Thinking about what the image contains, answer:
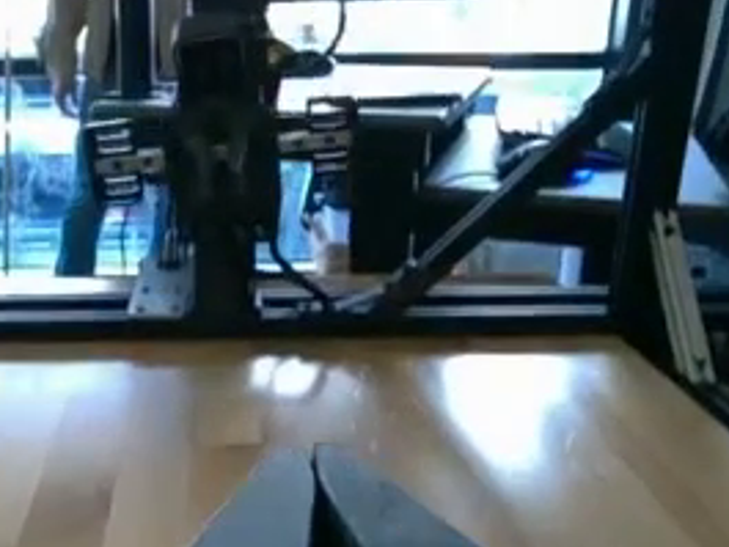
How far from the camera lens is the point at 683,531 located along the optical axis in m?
0.533

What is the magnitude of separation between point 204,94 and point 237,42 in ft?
0.132

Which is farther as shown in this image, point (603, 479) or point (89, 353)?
point (89, 353)

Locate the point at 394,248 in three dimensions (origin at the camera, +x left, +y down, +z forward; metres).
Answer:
(-0.033, -0.030, 1.145)

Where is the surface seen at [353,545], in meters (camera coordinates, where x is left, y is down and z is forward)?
(0.001, 0.025, 0.081)

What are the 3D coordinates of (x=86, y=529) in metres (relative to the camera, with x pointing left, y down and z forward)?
(0.160, 0.147, 0.489)

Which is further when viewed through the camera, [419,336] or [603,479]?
[419,336]

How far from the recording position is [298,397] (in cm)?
67.7

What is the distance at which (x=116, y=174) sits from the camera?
0.585m

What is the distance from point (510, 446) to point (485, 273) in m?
0.391

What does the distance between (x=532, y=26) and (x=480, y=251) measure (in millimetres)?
2607

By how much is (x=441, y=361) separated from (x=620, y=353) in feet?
0.515

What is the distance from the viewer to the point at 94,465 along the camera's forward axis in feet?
1.829

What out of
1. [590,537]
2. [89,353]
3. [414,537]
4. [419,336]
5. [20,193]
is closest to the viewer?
[414,537]

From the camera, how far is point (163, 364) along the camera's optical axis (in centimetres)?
72.2

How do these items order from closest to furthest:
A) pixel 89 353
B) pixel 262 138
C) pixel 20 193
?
pixel 262 138 < pixel 89 353 < pixel 20 193

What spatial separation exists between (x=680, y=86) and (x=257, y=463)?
46.1 cm

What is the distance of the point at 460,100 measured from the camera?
1.197 meters

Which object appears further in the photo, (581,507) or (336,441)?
(336,441)

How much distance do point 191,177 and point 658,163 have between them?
1.372 feet

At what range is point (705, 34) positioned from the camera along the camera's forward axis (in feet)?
2.466

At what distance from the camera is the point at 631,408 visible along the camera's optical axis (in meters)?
0.691

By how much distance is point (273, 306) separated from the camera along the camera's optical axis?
0.826 metres
